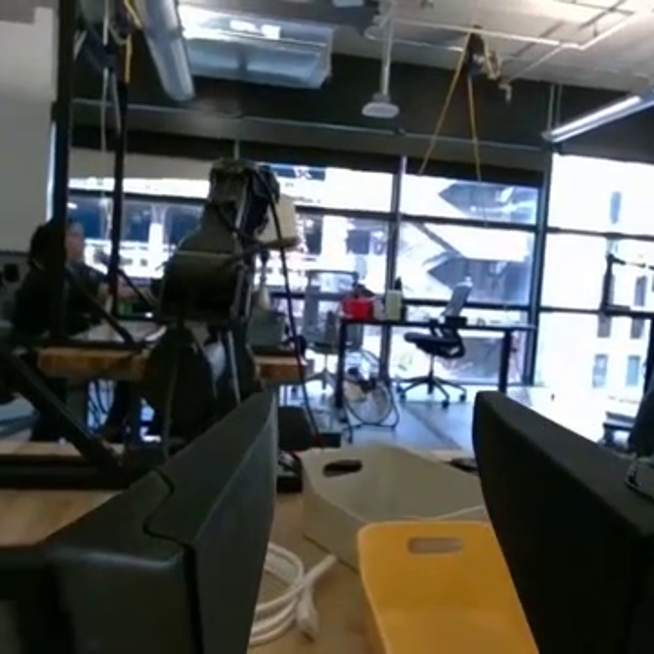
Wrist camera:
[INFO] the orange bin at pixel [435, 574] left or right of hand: Right.
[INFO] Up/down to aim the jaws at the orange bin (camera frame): Down.
